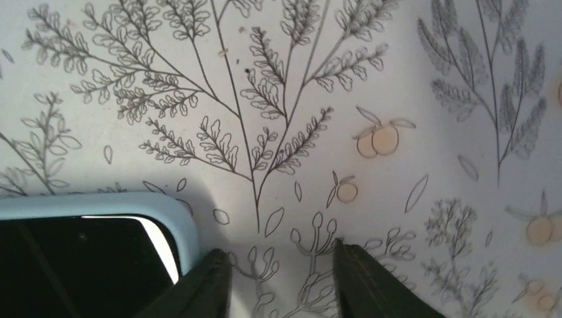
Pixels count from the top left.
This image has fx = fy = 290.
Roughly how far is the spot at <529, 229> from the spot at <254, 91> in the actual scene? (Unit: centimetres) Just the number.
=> 10.5
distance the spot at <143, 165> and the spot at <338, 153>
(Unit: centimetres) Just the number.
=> 6.1
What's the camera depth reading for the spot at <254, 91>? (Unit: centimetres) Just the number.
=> 8.4
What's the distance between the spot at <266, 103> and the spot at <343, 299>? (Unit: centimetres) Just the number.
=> 6.7
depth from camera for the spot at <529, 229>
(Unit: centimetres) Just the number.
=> 9.8
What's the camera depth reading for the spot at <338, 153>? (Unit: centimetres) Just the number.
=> 8.9
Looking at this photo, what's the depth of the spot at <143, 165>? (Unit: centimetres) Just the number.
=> 8.8
